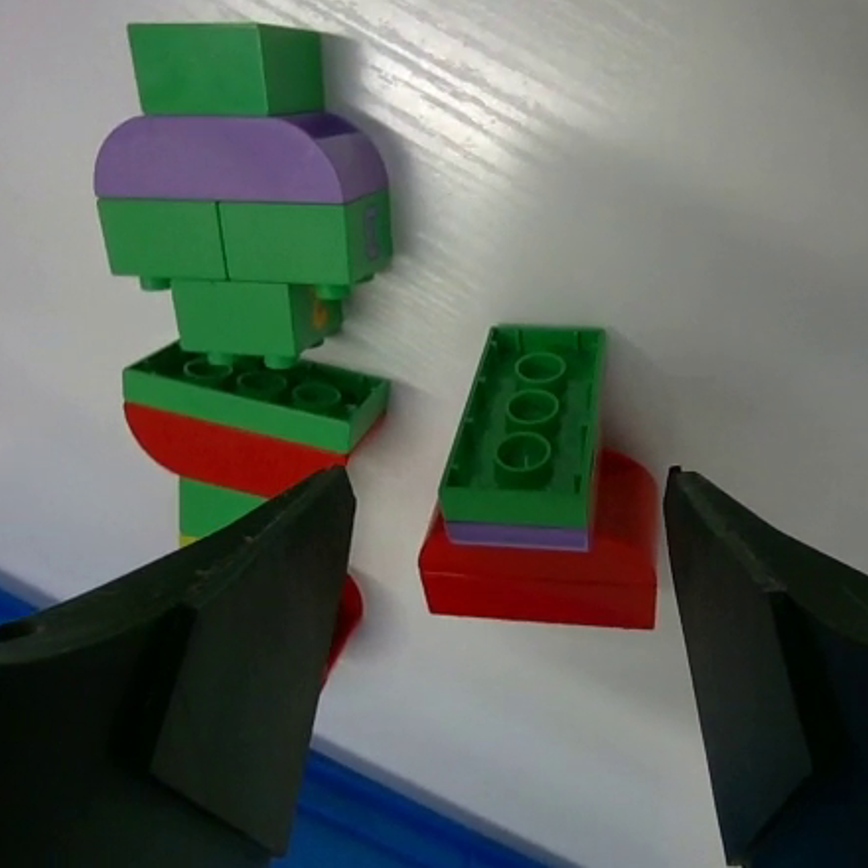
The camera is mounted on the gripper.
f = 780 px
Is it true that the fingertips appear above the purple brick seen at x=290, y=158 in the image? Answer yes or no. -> No.
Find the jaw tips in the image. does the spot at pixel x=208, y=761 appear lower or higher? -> In the image, the spot at pixel x=208, y=761 appears lower than the jaw tips.
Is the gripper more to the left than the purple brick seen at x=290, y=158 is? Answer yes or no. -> no
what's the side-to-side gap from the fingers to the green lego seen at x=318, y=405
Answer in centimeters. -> Roughly 5.3 cm to the left for the green lego seen at x=318, y=405.
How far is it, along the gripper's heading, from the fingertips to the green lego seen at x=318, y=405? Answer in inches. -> Around 2.0 in to go.
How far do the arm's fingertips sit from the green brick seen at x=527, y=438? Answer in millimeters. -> The fingertips are 31 mm from the green brick seen at x=527, y=438.
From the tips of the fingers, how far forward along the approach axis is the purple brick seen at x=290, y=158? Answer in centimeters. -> 7.3 cm.
